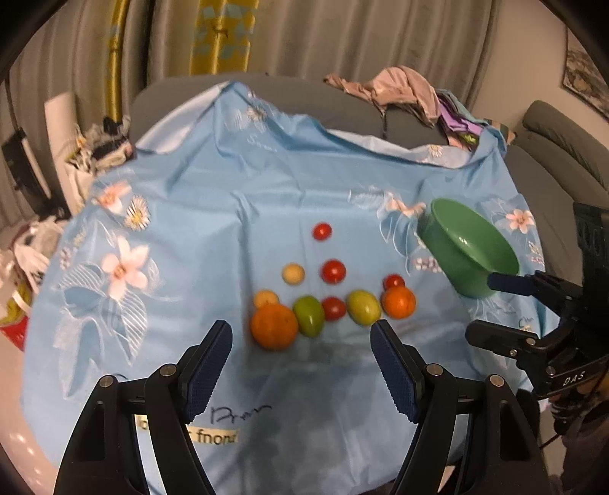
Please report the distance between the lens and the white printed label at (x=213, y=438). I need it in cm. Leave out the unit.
14.3
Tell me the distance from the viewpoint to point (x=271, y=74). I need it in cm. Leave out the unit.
76.7
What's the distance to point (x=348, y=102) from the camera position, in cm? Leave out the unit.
57.1
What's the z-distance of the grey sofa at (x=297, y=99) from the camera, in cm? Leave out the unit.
52.6
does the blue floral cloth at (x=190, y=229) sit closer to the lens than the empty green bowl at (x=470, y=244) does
Yep.
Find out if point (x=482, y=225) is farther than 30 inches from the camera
Nope.
